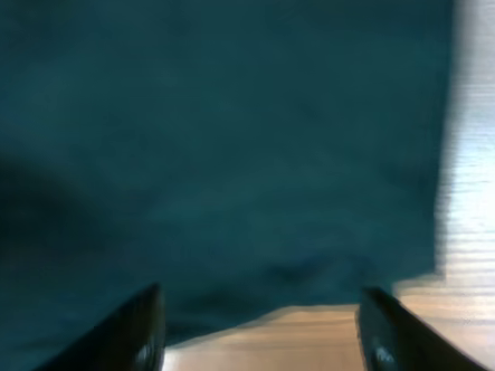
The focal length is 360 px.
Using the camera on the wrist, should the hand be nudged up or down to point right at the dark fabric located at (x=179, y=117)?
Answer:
Up
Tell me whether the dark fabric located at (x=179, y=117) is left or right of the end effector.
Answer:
Left
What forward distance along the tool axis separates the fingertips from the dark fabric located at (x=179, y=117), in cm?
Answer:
12.2cm
